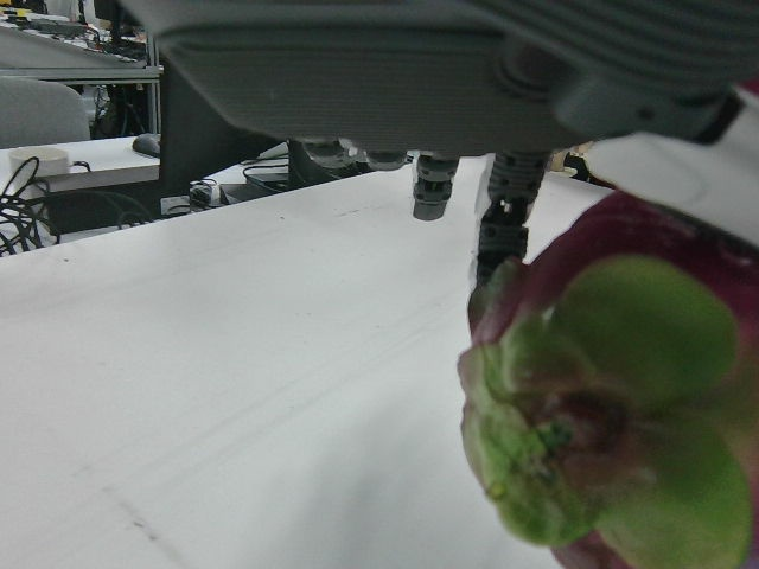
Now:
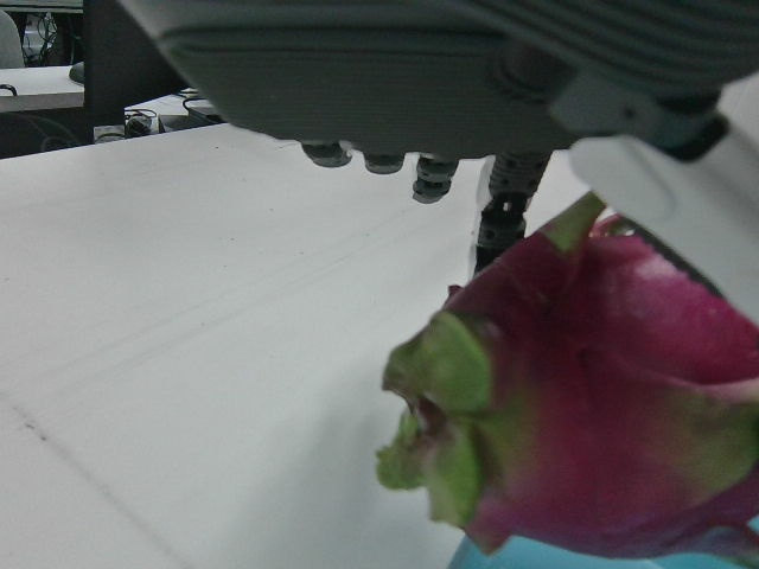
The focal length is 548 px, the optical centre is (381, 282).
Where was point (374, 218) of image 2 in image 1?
[443, 286]
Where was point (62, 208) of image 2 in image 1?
[145, 285]
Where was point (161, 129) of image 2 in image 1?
[223, 198]
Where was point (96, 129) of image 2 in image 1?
[163, 201]
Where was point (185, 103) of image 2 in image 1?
[245, 171]
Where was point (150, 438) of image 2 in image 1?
[256, 536]
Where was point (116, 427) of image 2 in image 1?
[222, 524]
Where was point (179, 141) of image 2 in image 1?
[247, 212]
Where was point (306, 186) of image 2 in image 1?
[372, 254]
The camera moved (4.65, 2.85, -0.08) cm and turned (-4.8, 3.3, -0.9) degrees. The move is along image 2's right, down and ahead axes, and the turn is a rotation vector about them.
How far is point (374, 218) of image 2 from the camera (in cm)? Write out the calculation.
In image 1: (443, 286)
Lens distortion: small
Without the rotation = (443, 286) rotated by (4.8, -3.3, 0.9) degrees = (412, 241)
Shift in x = 412 - 374 = 38 px
Pixels from centre = 412 - 381 = 31 px
Depth = (focal length · move right - pixels from centre · move ahead) / shift = (548 · 4.65 - 31 · (-0.08)) / 38 = (2548.2 - (-2.48)) / 38 = 2550.68 / 38 = 67.1 cm
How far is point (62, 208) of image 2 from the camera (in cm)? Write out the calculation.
In image 1: (145, 285)
Lens distortion: small
Without the rotation = (145, 285) rotated by (4.8, -3.3, 0.9) degrees = (106, 234)
Shift in x = 106 - 62 = 44 px
Pixels from centre = 106 - 381 = -275 px
Depth = (focal length · move right - pixels from centre · move ahead) / shift = (548 · 4.65 - (-275) · (-0.08)) / 44 = (2548.2 - 22) / 44 = 2526.2 / 44 = 57.4 cm
